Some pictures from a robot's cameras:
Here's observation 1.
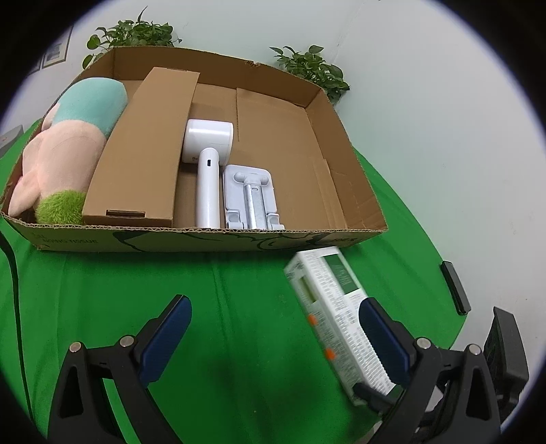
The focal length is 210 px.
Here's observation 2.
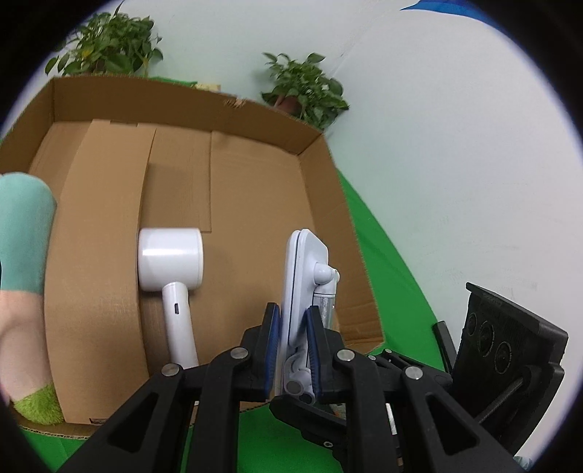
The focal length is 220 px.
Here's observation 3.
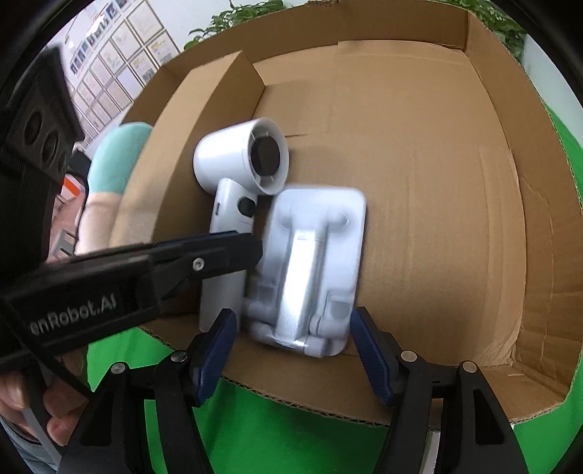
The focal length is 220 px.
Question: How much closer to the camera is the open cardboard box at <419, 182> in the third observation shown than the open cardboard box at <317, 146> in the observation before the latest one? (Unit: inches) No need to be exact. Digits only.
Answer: 9

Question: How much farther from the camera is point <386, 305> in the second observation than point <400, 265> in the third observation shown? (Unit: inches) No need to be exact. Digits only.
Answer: 13

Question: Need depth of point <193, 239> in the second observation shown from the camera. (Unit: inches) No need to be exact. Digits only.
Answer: 7

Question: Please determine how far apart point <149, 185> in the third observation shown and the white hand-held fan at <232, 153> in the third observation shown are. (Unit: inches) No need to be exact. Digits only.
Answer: 3

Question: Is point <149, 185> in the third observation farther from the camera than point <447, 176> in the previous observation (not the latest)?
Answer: No.

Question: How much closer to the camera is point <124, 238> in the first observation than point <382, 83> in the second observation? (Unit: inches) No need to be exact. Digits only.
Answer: 20

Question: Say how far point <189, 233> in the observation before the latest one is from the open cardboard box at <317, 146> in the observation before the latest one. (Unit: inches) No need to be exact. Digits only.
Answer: 11

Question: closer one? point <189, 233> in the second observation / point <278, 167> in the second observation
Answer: point <189, 233> in the second observation

